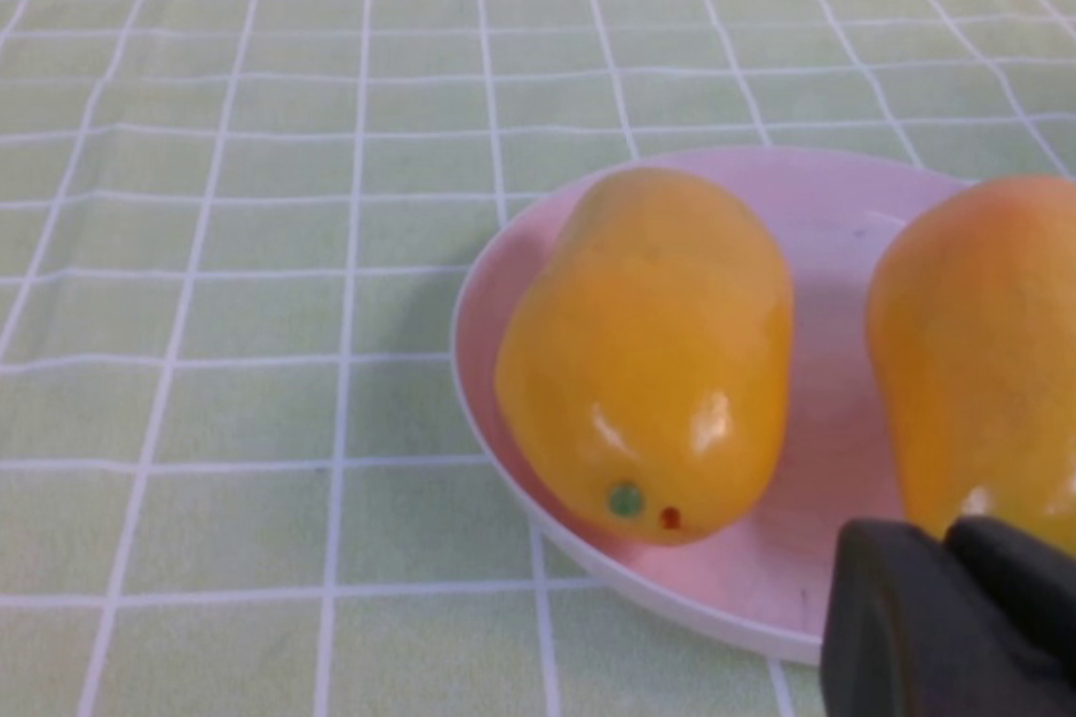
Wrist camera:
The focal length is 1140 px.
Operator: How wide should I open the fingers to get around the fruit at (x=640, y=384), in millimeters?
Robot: 64 millimeters
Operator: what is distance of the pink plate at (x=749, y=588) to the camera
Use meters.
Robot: 0.26 meters
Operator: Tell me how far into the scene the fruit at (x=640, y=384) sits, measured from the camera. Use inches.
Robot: 9 inches
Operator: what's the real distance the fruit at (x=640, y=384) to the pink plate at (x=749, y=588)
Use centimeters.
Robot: 6 centimeters
